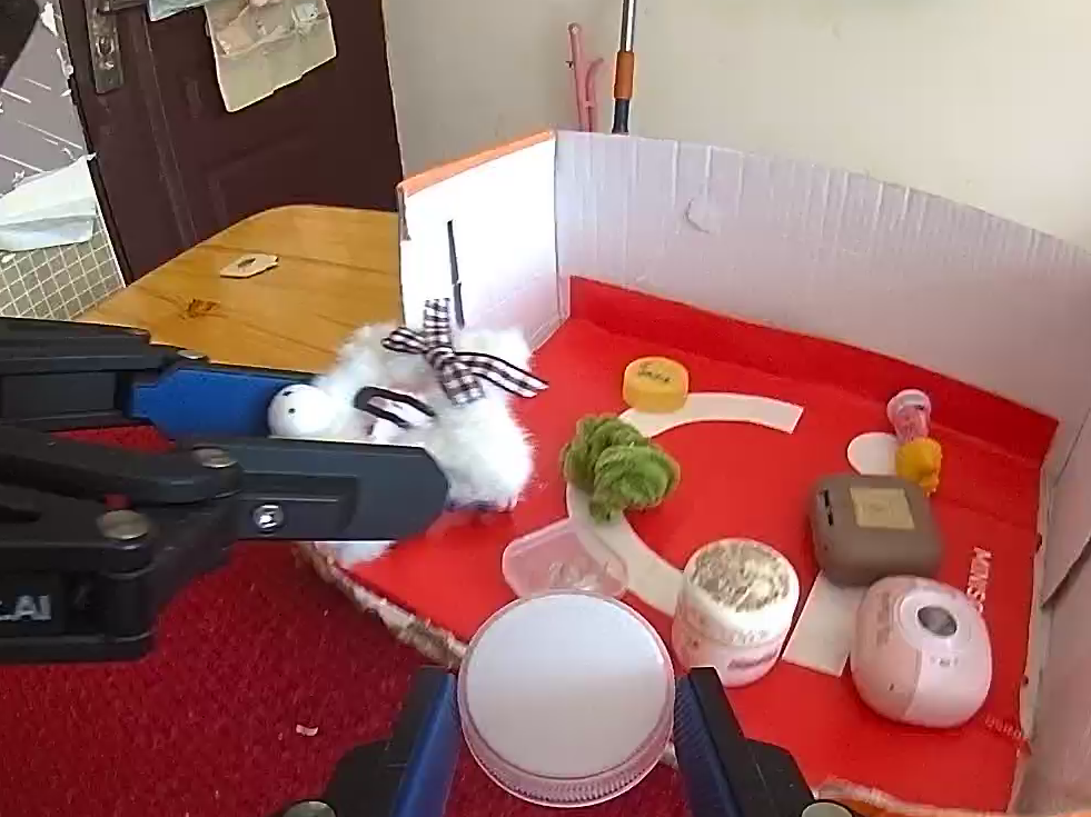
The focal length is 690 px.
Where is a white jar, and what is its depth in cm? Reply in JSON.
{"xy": [743, 593], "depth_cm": 18.8}
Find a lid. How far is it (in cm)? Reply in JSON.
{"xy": [564, 688], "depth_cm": 11.6}
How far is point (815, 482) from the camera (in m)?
0.246
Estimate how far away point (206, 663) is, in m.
0.217
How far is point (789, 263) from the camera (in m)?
0.286
